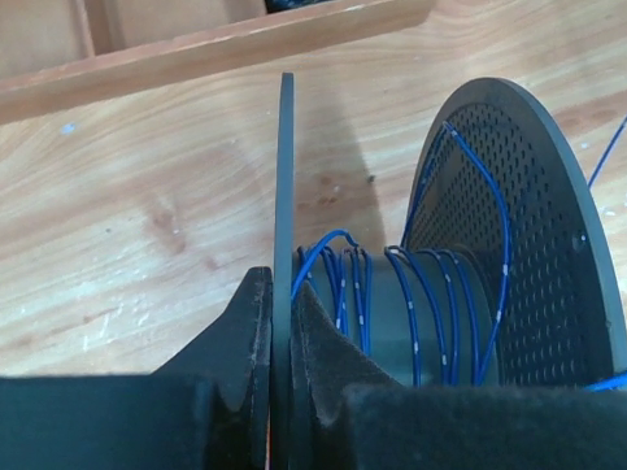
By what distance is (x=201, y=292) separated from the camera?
0.31 metres

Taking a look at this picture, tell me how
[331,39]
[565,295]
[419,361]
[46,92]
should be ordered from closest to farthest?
[565,295]
[419,361]
[46,92]
[331,39]

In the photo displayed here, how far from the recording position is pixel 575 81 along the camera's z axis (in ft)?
1.04

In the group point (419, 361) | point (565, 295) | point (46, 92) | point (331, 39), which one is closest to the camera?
point (565, 295)

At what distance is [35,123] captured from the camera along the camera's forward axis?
1.009 feet

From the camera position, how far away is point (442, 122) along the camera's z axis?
0.20 metres

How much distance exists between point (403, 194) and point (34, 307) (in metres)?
0.22

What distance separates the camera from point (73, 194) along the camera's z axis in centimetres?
30.8

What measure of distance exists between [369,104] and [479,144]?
0.15 meters

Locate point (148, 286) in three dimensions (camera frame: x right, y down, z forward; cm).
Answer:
(-9.2, 2.9, 31.0)

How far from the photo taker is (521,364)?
0.471 feet

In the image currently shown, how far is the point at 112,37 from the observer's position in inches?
11.99

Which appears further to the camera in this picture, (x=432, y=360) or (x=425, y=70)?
(x=425, y=70)

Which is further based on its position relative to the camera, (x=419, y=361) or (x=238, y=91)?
(x=238, y=91)

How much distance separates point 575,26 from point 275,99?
0.572ft

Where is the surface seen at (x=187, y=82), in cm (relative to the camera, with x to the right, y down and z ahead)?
(-7.1, -8.6, 31.1)

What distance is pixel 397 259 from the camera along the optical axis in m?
0.18

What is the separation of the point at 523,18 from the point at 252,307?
277mm

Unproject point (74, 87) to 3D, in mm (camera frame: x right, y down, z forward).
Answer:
(-122, -75, 277)

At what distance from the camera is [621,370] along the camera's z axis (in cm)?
10.7

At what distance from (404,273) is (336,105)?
166 millimetres

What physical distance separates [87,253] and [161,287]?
0.05 m
